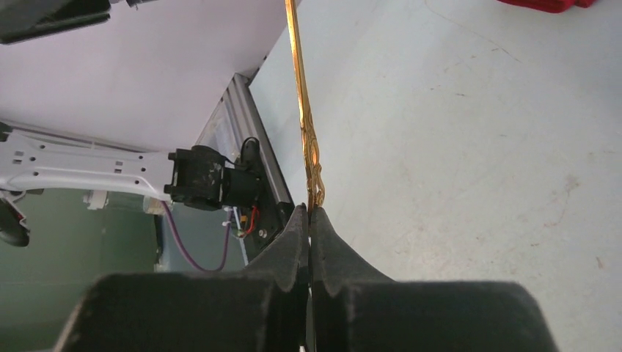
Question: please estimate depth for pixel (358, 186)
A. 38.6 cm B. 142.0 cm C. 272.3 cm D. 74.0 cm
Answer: A

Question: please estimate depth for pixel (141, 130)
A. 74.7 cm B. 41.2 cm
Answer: A

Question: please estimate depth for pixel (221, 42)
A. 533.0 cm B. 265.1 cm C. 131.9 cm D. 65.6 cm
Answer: D

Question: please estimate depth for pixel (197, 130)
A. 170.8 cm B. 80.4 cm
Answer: B

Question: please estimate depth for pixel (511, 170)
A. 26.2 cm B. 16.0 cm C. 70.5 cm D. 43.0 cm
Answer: A

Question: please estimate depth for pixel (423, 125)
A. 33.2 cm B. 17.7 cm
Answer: A

